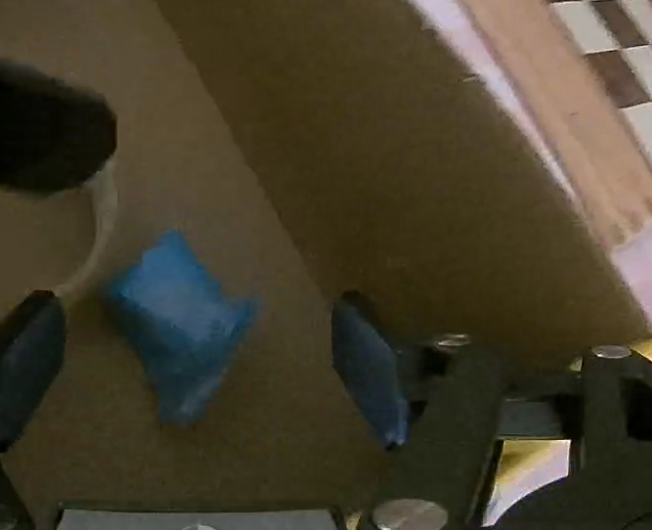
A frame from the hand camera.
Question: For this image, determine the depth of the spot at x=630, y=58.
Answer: 0.329 meters

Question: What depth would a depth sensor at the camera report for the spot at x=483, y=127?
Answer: 0.169 meters

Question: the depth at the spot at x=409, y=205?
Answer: 0.200 meters

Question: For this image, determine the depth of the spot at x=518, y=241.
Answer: 0.171 meters

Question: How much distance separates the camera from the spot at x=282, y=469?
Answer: 0.229 meters

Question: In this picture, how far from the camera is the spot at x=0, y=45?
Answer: 0.255 meters

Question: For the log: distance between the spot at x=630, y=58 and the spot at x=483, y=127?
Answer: 0.207 meters

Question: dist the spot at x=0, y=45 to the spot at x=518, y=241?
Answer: 0.207 meters

